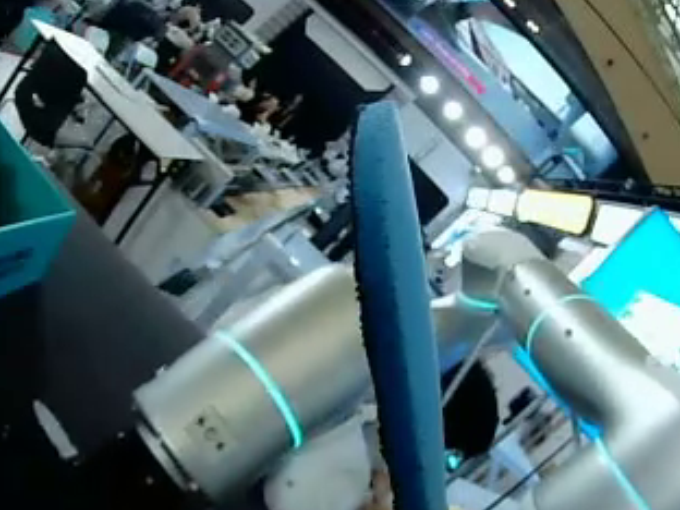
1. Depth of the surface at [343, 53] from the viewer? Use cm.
656.2
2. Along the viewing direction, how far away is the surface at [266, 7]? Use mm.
6342
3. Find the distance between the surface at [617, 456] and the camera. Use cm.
25.5
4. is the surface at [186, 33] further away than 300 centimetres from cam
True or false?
true
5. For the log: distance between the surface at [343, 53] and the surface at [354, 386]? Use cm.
701.5
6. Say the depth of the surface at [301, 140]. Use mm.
6696
